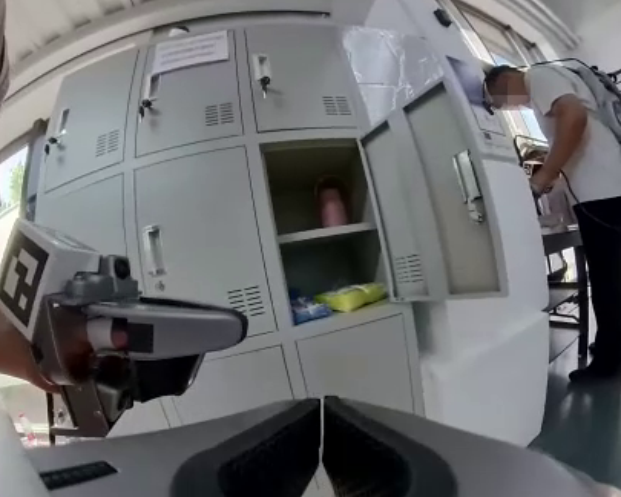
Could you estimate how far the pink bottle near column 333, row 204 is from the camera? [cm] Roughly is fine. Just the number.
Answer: 68
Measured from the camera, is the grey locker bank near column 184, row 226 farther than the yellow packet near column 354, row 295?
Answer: no
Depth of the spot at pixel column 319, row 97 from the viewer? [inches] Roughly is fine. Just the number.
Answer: 22
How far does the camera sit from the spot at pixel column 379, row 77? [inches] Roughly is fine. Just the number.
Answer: 27
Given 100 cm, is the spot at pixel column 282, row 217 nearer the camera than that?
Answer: yes
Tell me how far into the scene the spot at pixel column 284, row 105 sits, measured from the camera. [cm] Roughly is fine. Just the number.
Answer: 55
